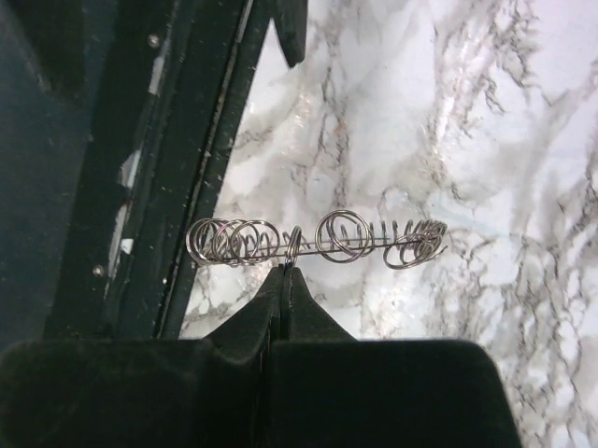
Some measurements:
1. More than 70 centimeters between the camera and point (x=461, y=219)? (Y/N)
N
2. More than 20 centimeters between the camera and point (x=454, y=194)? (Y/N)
Y
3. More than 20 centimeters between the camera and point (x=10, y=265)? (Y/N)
Y
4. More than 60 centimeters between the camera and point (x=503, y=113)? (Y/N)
N
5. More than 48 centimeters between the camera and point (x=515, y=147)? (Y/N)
N
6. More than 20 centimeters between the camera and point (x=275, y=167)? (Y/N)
Y
